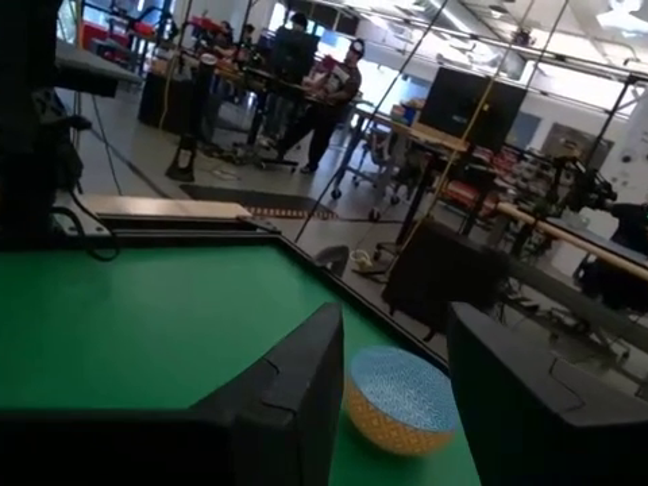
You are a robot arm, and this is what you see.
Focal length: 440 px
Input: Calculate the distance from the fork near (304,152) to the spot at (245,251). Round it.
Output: not visible
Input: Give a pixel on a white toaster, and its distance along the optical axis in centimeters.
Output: no white toaster in view
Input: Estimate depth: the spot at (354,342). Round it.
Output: about 56cm
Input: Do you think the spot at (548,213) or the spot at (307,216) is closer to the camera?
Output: the spot at (548,213)
